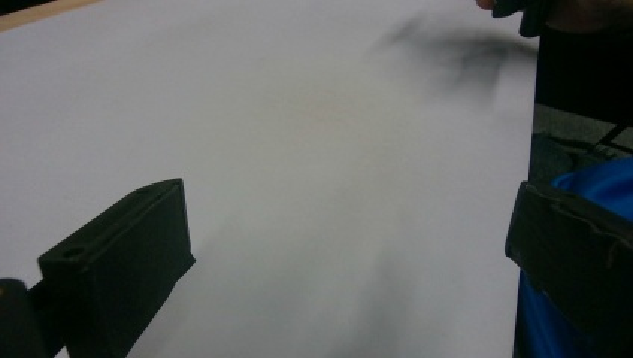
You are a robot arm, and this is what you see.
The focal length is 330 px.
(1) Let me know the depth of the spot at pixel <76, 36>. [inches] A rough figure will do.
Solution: 13 in or so.
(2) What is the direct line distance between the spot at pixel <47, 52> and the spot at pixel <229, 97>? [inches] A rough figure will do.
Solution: The distance is about 8 in.
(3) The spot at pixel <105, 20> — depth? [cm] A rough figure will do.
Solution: The camera is 37 cm from the spot at pixel <105, 20>.
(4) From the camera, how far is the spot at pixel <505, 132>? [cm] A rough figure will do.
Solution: 27 cm or so.
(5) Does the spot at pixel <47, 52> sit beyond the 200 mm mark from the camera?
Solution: yes
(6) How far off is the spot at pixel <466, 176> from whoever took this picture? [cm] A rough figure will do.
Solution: The spot at pixel <466, 176> sits about 23 cm away.
